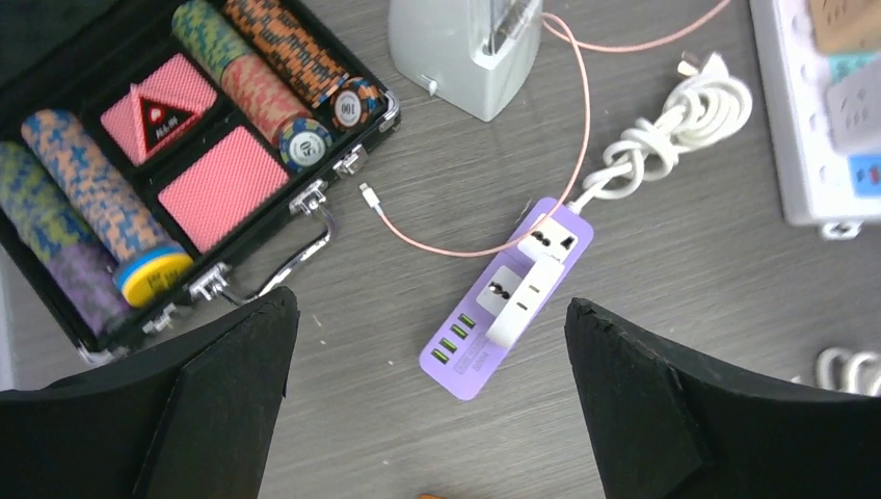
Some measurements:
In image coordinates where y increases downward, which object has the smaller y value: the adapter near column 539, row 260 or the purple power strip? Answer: the adapter
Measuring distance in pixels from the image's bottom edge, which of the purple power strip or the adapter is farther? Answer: the adapter
